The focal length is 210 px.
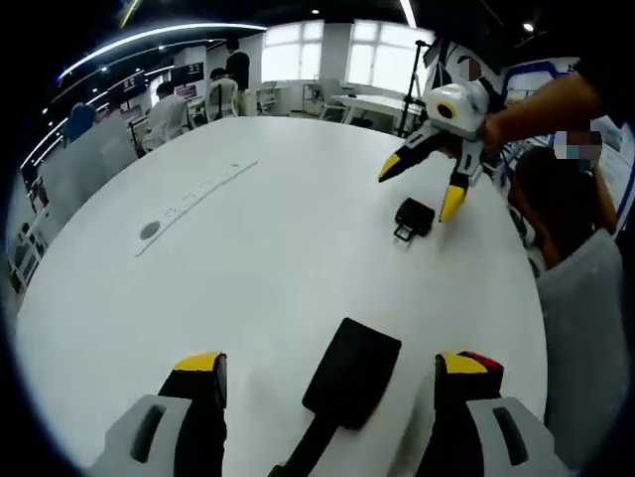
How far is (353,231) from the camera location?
0.862ft

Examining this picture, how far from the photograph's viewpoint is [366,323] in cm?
18.1

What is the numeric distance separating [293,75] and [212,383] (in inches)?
193.51

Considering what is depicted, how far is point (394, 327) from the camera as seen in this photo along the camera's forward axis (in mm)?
179

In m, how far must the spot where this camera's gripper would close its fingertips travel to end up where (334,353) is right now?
0.021

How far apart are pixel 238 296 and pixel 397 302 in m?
0.156

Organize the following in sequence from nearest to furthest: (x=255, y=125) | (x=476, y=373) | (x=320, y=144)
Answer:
(x=476, y=373) < (x=320, y=144) < (x=255, y=125)

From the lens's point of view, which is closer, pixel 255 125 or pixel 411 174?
pixel 411 174

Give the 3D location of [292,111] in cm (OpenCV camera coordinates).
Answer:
(-72.3, -290.9, 355.0)

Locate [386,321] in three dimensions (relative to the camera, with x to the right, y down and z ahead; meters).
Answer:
(0.055, 0.063, 0.183)

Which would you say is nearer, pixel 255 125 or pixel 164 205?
pixel 164 205

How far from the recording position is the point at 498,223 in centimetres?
33.1

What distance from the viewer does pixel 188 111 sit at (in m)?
1.427

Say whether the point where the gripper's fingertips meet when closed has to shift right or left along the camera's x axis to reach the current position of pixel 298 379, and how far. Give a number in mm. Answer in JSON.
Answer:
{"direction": "left", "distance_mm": 27}

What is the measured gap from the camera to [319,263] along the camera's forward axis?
22.3 centimetres

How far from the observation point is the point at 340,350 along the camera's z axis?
0.443 ft

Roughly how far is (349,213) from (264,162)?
23.2cm

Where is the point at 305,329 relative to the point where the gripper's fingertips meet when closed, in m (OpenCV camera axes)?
(-0.023, 0.007, 0.058)

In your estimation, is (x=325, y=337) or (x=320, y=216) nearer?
(x=325, y=337)

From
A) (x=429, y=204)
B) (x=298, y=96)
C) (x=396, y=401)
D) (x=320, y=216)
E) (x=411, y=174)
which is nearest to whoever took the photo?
(x=396, y=401)

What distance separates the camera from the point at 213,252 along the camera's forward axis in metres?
0.223

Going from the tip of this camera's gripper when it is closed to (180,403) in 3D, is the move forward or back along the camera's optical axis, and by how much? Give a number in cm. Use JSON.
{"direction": "back", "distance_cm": 6.5}

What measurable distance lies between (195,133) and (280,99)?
352.5cm

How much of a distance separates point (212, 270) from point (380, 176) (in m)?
0.246

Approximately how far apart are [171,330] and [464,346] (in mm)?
292

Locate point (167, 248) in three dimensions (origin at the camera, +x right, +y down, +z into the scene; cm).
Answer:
(-21.4, -0.7, 22.1)

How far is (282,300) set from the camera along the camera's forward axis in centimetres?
19.1
